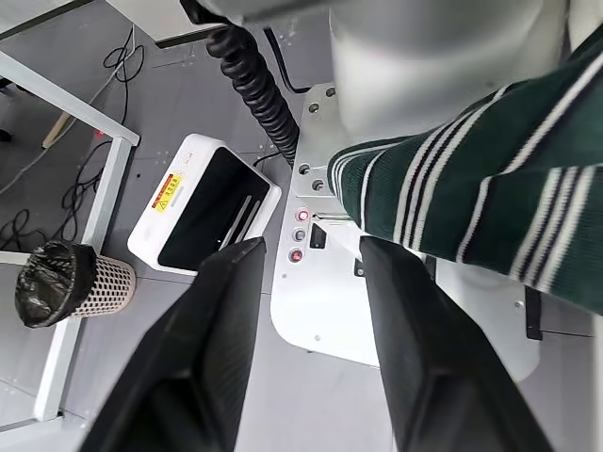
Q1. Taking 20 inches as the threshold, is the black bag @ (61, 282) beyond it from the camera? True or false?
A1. true

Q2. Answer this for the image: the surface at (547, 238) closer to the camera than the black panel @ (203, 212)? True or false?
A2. true

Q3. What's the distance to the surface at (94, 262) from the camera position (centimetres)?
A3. 95

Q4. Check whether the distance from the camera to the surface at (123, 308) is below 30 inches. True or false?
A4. false

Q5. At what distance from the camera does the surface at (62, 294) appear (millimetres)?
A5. 949

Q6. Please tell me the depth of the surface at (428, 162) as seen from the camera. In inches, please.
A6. 5

